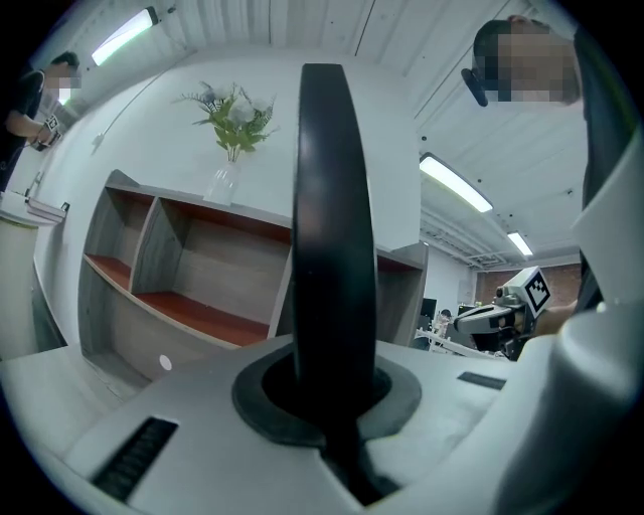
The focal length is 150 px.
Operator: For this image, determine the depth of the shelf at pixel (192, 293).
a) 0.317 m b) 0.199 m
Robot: a
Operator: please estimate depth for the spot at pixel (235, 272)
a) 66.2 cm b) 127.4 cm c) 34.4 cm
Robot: c
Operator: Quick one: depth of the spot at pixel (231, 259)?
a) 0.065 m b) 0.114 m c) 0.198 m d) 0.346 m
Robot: d
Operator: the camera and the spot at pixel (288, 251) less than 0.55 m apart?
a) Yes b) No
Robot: a
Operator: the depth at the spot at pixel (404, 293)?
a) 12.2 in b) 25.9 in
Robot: a
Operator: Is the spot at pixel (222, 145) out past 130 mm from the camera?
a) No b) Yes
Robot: b
